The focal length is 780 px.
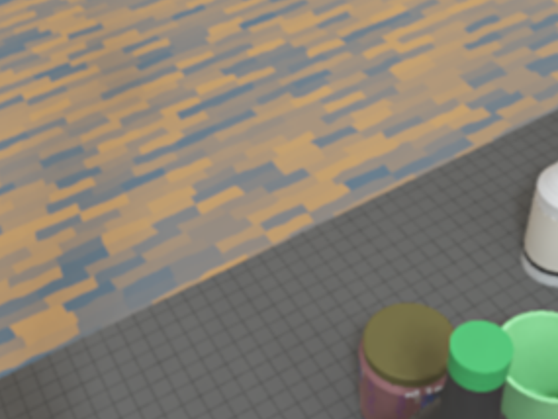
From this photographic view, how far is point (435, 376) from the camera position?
580 mm

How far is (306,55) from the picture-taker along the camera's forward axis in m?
2.378

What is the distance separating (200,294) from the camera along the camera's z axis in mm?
798

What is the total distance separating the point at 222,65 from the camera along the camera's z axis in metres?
2.381

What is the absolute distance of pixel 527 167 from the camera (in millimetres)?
885
